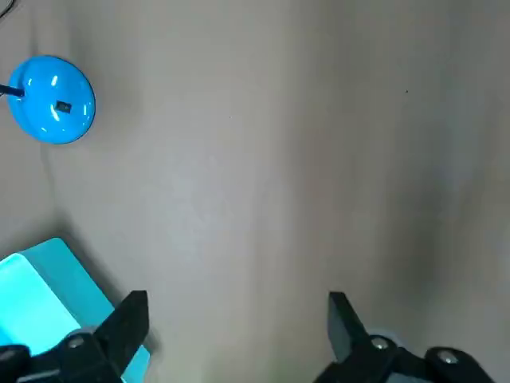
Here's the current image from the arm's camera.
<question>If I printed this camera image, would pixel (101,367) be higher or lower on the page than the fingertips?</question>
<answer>In the camera image, pixel (101,367) appears lower than the fingertips.</answer>
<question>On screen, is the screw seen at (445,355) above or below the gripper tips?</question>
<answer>In the image, the screw seen at (445,355) is below the gripper tips.</answer>
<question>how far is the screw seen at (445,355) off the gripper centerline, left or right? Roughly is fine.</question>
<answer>For the screw seen at (445,355): 6 centimeters right.</answer>
